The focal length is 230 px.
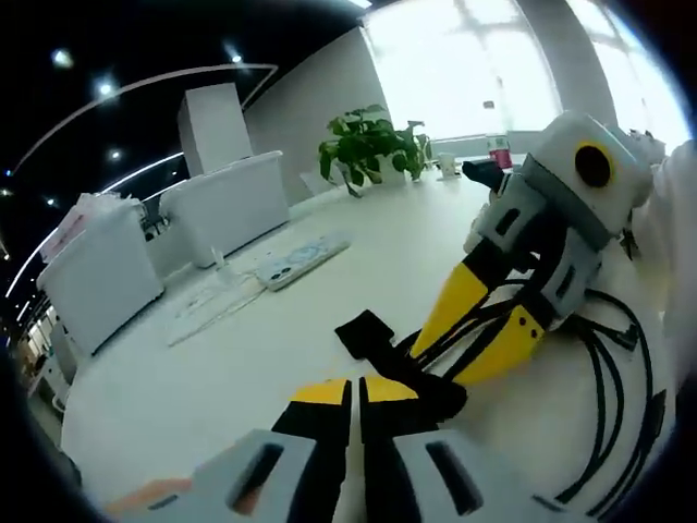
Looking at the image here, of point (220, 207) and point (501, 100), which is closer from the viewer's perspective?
point (220, 207)

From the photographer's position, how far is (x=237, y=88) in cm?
252.2

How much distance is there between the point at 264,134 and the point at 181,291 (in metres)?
3.863

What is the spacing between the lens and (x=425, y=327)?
9.8 cm

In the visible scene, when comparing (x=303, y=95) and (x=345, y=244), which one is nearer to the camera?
(x=345, y=244)

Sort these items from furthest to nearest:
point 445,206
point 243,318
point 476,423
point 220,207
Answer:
point 220,207 > point 445,206 > point 243,318 > point 476,423

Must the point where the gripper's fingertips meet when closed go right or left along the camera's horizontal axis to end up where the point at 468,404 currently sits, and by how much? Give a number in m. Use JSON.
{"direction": "right", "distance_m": 0.064}

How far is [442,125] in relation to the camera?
73.55 inches

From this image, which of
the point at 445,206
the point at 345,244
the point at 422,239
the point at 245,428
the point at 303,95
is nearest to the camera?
the point at 245,428

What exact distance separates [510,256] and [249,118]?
469.6 cm

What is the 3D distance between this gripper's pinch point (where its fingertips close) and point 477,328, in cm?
9.2

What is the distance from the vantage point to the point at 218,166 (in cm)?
219.6

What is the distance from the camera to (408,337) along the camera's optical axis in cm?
15.5

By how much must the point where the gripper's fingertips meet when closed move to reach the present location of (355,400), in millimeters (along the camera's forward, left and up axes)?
(0, -2, -32)

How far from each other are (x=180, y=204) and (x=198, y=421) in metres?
0.534

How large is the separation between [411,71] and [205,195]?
93.69 inches

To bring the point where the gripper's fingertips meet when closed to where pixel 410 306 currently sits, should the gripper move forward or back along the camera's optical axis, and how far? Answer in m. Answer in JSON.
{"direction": "forward", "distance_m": 0.068}

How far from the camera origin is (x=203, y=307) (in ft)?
1.019

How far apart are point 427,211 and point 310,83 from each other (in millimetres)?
3146

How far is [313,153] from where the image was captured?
2.929 metres

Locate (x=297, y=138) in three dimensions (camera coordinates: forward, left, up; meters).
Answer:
(2.955, 0.869, 1.871)

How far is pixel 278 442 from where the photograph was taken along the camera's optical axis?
4.8cm

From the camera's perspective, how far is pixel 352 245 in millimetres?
364

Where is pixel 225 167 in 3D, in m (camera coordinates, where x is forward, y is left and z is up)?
(0.512, 0.356, 0.268)

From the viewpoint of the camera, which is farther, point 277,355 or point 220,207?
point 220,207

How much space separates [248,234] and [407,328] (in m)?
0.599

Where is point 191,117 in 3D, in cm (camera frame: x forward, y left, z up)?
(176.0, 197.4, 176.9)
